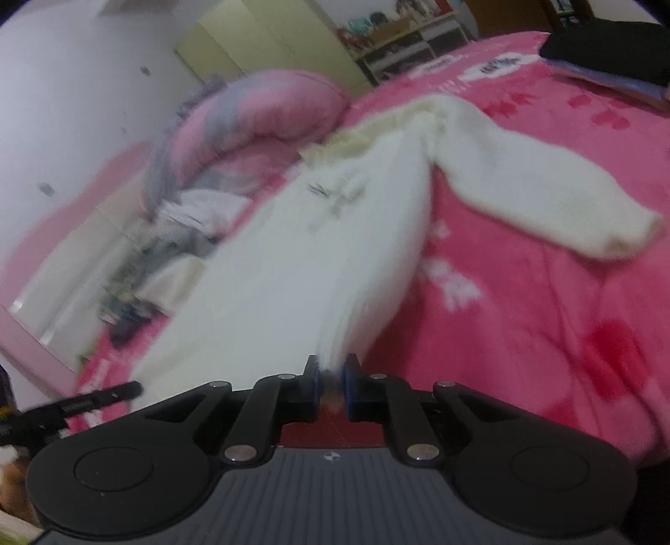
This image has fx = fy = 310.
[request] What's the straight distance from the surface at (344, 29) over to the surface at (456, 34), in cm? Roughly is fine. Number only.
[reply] 80
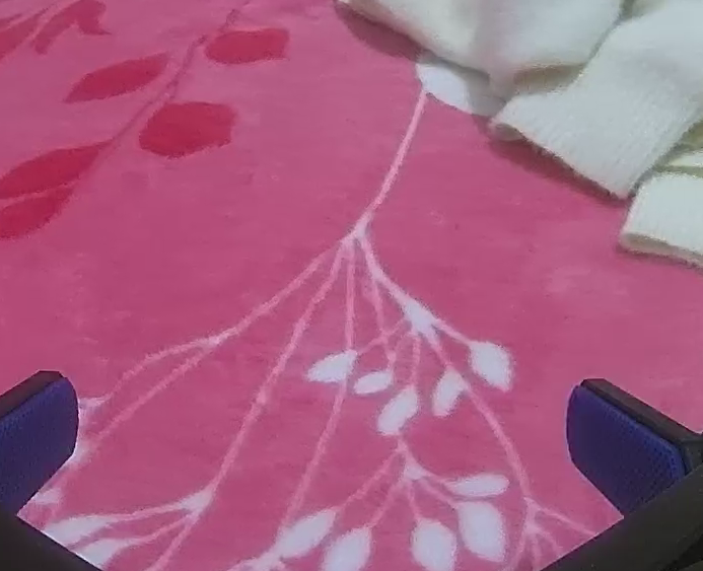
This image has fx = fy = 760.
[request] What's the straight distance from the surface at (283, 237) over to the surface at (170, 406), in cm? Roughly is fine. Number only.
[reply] 9
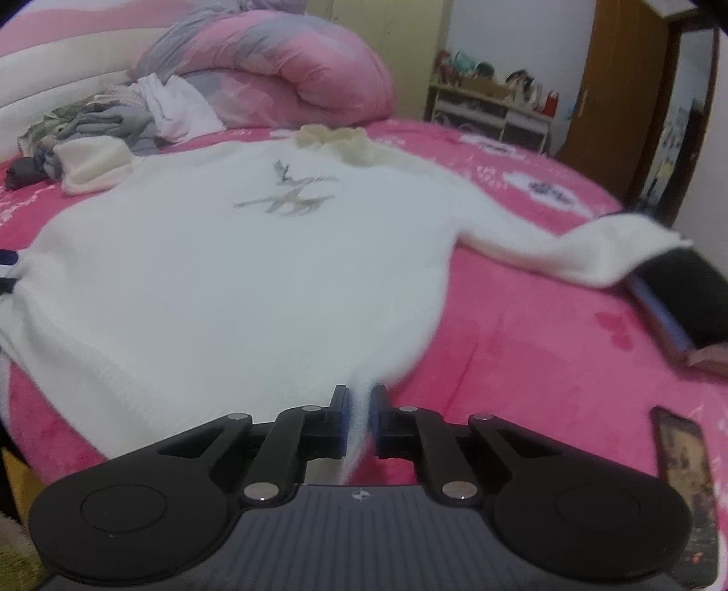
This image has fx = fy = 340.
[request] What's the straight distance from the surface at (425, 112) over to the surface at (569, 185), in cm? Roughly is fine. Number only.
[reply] 139
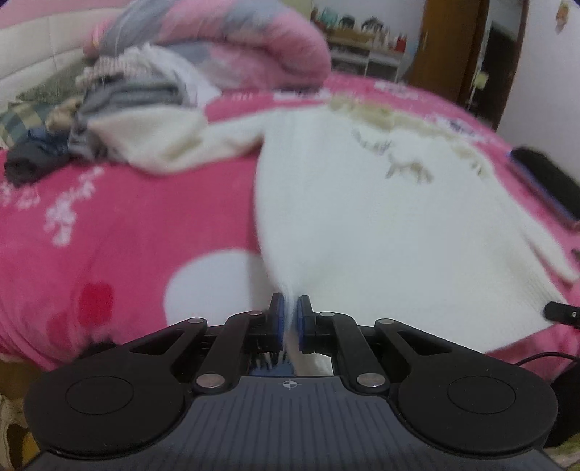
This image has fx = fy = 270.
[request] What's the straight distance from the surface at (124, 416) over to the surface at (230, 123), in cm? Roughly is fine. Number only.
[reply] 49
